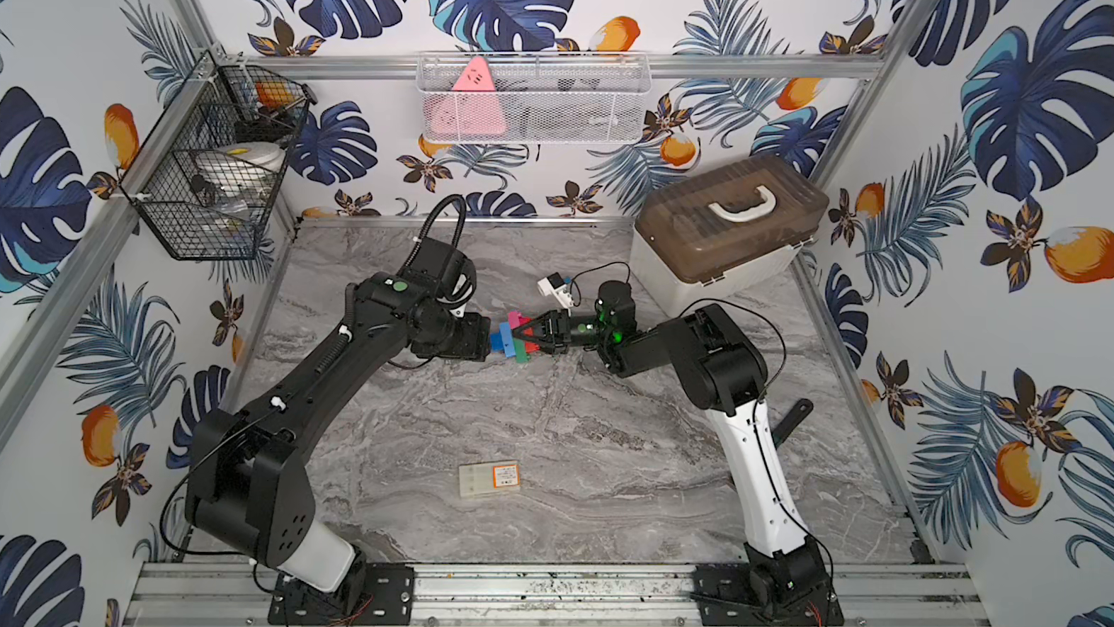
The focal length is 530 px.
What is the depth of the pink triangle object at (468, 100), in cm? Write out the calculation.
Edge pixels: (468, 65), (468, 134)
True span ≈ 11.5 cm
Apparent span = 134 − 65 = 69 px
Depth = focal length × true span / apparent span = 530 × 11.5 / 69 = 88.3 cm
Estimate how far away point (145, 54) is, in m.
0.793
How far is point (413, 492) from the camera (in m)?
0.860
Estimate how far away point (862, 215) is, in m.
1.039
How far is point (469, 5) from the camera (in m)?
0.887
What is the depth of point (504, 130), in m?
0.921
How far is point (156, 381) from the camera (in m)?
0.822
